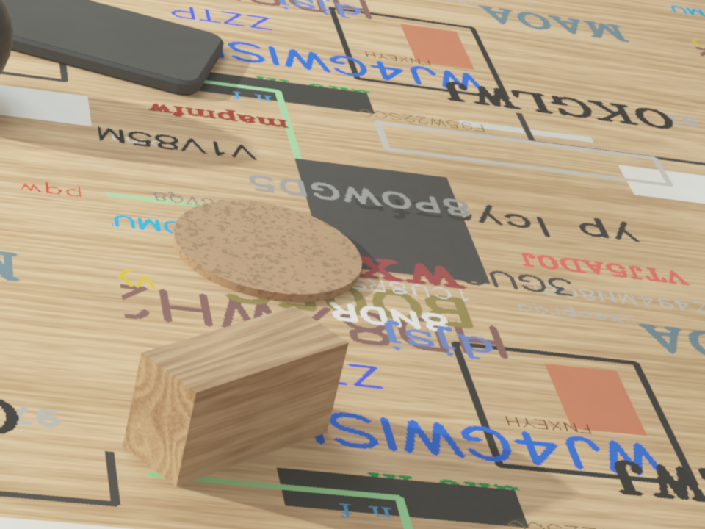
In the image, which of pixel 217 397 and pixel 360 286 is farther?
pixel 360 286

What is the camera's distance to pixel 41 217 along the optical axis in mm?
1089

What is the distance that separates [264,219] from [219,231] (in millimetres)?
29

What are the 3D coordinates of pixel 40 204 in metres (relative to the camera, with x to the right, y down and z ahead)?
(-0.140, -0.027, 1.099)

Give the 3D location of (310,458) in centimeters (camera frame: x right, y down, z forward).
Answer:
(-1.7, 7.6, 95.7)

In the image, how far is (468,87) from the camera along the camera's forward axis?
132.8 cm

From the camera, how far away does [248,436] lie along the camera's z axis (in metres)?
0.939

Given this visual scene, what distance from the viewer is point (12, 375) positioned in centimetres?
96.5

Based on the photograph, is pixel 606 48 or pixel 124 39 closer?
pixel 124 39

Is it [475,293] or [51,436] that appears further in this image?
[475,293]

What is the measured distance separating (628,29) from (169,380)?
2.051ft

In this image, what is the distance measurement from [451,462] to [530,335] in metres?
0.127

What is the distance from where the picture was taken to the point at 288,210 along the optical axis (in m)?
1.138

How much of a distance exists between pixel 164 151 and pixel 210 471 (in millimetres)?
280

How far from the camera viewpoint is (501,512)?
95.2cm

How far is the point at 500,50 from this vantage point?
1386mm

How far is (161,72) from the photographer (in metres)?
1.237
